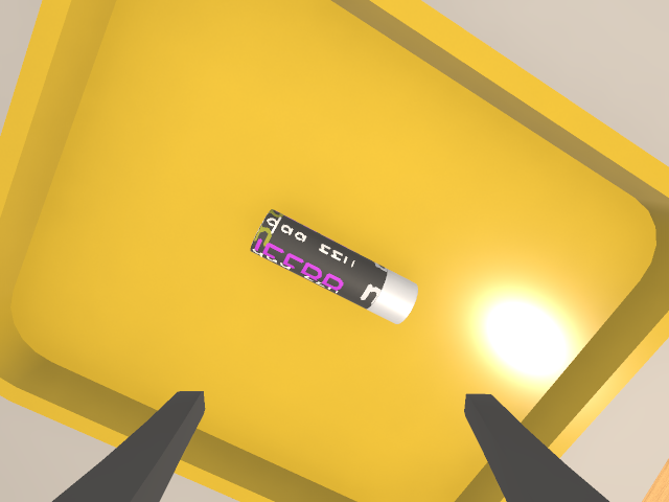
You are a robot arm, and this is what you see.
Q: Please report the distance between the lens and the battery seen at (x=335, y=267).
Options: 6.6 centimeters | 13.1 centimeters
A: 13.1 centimeters
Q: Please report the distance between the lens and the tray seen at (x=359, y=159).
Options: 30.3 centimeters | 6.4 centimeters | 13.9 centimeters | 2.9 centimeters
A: 13.9 centimeters
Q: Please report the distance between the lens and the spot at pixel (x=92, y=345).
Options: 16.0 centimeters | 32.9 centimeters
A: 16.0 centimeters
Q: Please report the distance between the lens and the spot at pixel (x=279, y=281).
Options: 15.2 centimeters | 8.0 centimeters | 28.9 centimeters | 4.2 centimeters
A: 15.2 centimeters
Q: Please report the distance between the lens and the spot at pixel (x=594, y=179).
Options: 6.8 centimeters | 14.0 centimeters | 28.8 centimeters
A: 14.0 centimeters
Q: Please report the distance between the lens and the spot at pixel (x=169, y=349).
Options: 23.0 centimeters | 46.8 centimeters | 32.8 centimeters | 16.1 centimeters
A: 16.1 centimeters
